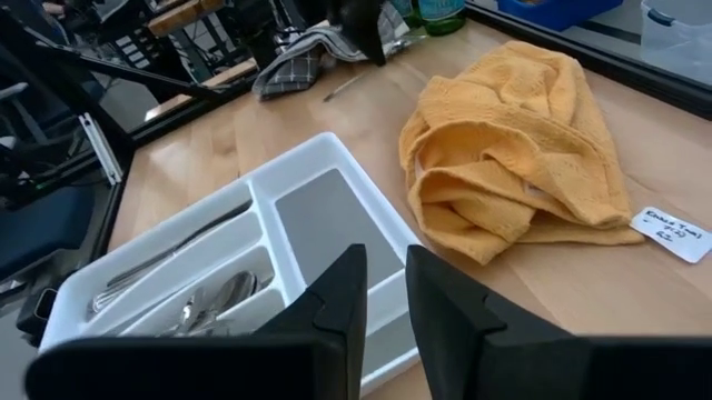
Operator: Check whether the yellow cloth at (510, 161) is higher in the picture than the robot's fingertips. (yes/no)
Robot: yes
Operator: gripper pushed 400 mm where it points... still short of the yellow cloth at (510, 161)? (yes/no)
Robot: no
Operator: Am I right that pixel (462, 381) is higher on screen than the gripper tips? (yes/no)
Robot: no
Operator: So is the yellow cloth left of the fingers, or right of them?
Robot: right
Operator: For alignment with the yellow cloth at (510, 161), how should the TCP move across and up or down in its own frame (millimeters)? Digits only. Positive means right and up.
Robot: 129, -25
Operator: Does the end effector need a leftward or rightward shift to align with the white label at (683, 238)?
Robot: right
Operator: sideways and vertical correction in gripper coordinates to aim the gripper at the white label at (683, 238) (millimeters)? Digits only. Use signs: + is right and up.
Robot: 248, -71
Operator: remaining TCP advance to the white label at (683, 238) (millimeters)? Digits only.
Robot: 157
